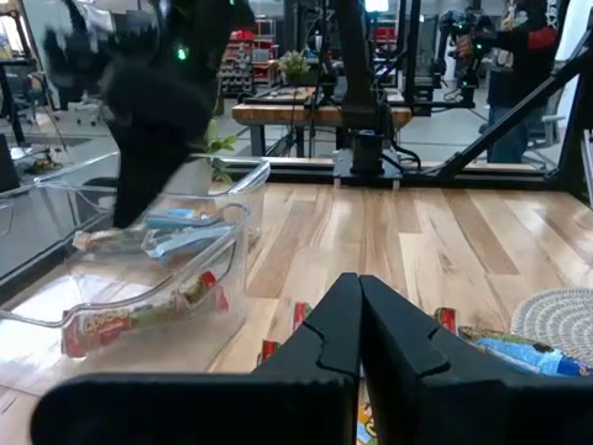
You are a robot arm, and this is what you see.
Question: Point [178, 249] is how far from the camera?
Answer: 48.0 cm, roughly.

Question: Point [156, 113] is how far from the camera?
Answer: 24.7 cm, roughly.

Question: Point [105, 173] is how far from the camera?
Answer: 56.2 cm, roughly.

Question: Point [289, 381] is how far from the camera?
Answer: 3.5 cm, roughly.

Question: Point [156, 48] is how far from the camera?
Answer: 29.5 cm, roughly.

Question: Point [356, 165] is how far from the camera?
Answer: 74.7 cm, roughly.

